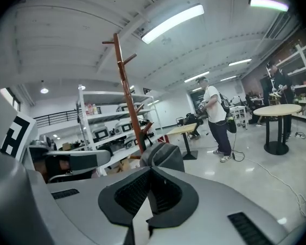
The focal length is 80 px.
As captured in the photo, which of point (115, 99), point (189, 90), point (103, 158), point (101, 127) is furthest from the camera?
point (189, 90)

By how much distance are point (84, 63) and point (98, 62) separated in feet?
1.116

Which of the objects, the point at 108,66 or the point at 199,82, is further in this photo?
the point at 108,66

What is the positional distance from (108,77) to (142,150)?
2.421m

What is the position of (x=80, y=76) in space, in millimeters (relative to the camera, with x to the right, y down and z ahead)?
(-1637, -1084, 1381)

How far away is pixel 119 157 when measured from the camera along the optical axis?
134.5 centimetres

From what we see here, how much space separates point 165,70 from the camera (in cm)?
262.7

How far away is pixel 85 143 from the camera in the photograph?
1282 millimetres

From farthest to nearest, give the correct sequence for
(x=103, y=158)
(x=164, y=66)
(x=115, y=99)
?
(x=164, y=66) > (x=115, y=99) > (x=103, y=158)

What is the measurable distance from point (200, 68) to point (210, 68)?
742 mm

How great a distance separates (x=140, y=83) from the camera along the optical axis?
2969 millimetres

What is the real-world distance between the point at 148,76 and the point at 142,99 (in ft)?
4.114

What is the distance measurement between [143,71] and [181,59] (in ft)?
4.324

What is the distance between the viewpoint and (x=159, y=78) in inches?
138.04

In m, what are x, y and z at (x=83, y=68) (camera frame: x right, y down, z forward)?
(-1.624, -1.314, 1.398)

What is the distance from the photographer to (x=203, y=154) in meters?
1.695

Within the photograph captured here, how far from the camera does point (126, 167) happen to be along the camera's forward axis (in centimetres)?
137.5

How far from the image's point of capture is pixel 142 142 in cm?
34.6

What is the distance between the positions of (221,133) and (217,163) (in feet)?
1.857

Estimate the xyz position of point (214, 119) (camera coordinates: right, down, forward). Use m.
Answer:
(1.083, -0.064, 1.270)

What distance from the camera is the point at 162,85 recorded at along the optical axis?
443.2cm

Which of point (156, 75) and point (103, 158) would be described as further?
point (156, 75)

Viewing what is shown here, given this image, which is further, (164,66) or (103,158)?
(164,66)
